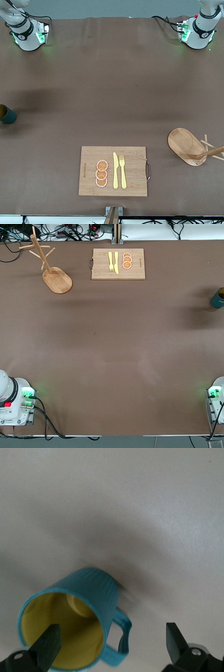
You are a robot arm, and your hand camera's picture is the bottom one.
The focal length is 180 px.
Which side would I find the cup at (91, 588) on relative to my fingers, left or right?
Left.

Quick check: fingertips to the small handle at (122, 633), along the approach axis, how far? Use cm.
7.7 cm.

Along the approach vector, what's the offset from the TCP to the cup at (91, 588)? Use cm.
1.9 cm.

